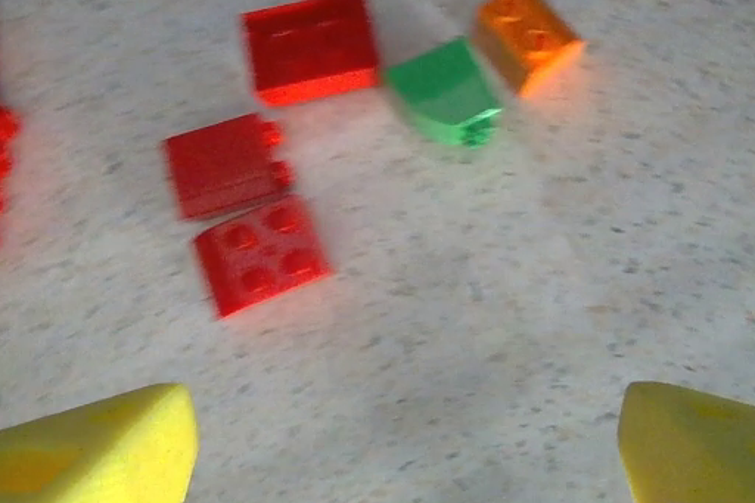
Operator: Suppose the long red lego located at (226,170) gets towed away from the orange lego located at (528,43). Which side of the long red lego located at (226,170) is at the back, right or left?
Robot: right
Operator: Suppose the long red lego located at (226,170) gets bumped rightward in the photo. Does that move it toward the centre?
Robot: yes
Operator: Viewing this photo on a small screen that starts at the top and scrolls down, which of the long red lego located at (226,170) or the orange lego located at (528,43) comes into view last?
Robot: the long red lego
